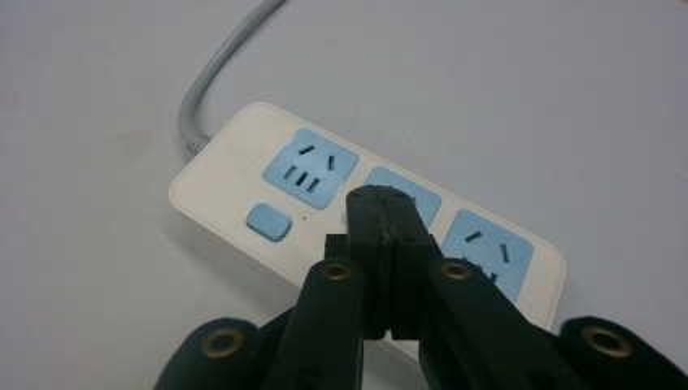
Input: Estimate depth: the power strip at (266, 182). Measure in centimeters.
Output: ~16.0 centimeters
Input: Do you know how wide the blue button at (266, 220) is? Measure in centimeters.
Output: ~1.2 centimeters
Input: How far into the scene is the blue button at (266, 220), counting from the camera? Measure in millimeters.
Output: ~149 millimeters
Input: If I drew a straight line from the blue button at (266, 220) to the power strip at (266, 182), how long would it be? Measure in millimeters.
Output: ~19 millimeters
